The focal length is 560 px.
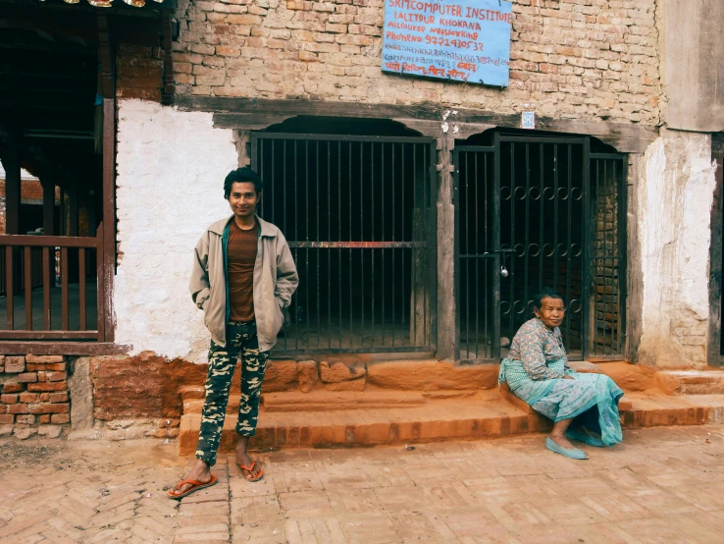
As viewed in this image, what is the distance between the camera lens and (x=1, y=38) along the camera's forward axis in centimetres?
488

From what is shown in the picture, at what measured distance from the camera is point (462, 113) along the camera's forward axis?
5301 millimetres

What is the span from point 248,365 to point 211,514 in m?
0.94

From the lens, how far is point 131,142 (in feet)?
15.5

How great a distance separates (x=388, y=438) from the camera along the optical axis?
4.59m

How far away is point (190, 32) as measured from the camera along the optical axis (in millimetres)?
4824

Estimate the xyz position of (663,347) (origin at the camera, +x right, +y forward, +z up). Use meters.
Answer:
(3.07, 5.71, -0.76)

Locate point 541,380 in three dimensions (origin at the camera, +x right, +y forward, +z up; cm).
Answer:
(145, 454, -88)

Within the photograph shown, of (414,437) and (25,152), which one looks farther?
(25,152)

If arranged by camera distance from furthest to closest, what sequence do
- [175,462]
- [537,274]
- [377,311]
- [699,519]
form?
[377,311] > [537,274] > [175,462] > [699,519]

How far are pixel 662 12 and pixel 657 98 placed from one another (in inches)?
33.9

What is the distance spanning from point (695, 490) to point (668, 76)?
4.01 metres

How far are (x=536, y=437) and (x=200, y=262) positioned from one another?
123 inches

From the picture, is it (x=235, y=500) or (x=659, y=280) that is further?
(x=659, y=280)

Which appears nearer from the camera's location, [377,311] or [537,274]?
[537,274]

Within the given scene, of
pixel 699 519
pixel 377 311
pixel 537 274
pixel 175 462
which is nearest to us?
pixel 699 519

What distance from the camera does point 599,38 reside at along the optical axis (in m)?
5.57

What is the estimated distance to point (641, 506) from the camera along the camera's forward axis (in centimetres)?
353

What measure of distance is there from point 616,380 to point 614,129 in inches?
98.7

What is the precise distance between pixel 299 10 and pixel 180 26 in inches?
41.2

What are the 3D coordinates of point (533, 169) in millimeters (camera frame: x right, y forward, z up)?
(2342, 7676, 1403)

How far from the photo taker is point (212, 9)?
191 inches

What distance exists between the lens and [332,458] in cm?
431
